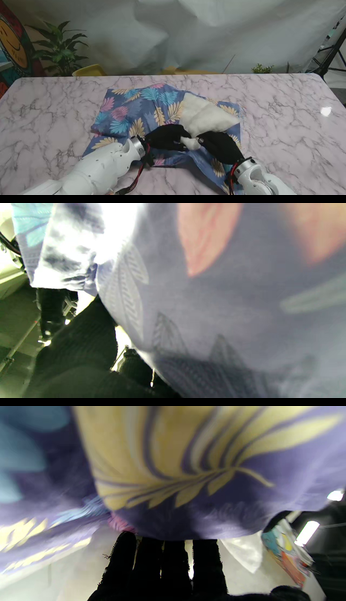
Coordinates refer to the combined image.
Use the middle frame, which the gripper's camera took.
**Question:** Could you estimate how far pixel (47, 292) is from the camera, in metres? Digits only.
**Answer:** 0.151

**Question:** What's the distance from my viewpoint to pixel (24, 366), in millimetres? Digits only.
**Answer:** 2648

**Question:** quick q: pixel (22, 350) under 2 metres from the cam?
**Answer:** no

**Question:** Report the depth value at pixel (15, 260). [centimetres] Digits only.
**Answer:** 19.2

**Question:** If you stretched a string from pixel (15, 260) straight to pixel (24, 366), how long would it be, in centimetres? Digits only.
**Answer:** 366.0

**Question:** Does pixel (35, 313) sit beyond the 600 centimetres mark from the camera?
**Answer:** no

